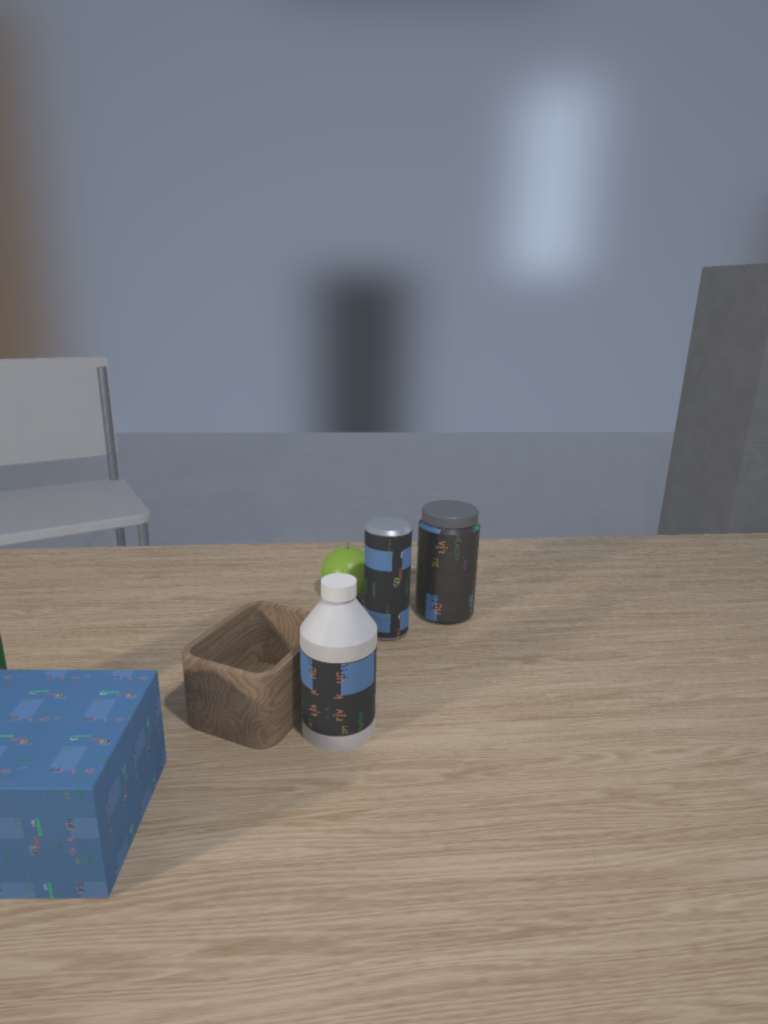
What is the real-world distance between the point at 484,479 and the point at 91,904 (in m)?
3.620

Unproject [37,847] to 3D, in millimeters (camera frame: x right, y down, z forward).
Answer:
(-217, 210, 406)

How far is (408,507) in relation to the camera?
11.068 feet

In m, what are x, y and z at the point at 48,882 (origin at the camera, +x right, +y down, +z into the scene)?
(-0.215, 0.237, 0.415)

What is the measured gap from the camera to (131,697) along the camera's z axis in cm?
48.0

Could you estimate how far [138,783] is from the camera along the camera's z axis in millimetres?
475

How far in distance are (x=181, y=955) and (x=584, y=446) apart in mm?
4813

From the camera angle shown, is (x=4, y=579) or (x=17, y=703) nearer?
(x=17, y=703)

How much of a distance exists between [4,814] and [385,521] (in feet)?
1.445

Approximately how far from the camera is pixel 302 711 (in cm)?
57.4

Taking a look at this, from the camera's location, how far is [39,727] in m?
0.445

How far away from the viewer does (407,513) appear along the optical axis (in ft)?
10.766

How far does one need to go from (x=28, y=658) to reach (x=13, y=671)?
20.2 cm

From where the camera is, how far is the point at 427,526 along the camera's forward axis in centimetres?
75.3

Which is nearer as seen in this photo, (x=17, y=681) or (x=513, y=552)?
(x=17, y=681)

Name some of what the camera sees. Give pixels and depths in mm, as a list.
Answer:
- jar (447, 561): 749 mm
- bin (242, 693): 547 mm

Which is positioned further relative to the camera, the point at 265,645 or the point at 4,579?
the point at 4,579

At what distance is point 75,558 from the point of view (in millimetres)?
943
